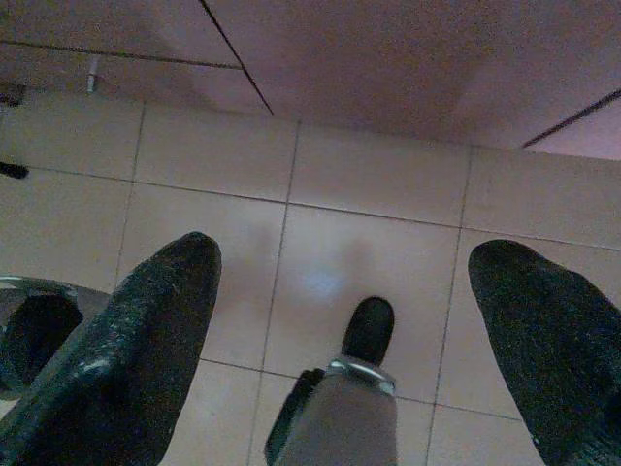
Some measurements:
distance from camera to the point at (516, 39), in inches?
12.1 inches.

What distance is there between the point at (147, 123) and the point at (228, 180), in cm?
18.5 centimeters.

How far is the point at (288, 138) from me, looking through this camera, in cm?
67.4 centimeters.

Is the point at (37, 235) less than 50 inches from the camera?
Yes.

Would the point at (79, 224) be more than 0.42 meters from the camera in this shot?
Yes.

